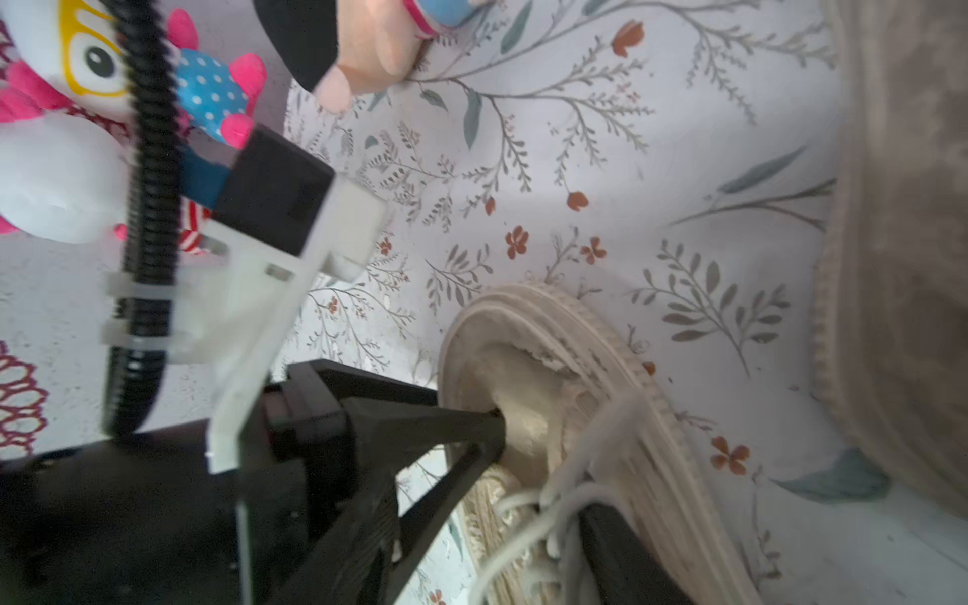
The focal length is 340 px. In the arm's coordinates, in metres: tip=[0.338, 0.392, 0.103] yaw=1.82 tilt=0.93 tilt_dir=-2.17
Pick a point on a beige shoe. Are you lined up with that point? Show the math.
Beige shoe: at (872, 387)
Going straight down, the gripper lands at: (599, 441)
Offset right in the picture ≈ 0.083 m
Offset up in the picture ≈ 0.029 m
Picture right, in the arm's axes = (cos(yaw), sin(yaw)) = (cos(1.82), sin(1.82)) = (-0.247, 0.969)
Picture up, in the arm's axes = (-sin(yaw), cos(yaw)) = (-0.969, -0.247)
Move = offset right × picture right + offset up × picture up = 0.083 × (-0.247, 0.969) + 0.029 × (-0.969, -0.247) = (-0.049, 0.073) m
Goal = tip + move = (0.338, 0.392) + (-0.049, 0.073) = (0.289, 0.465) m
Distance to move = √((-0.049)² + 0.073²) = 0.088 m
Lined up (within 0.02 m)? 0.088 ≥ 0.02, so no
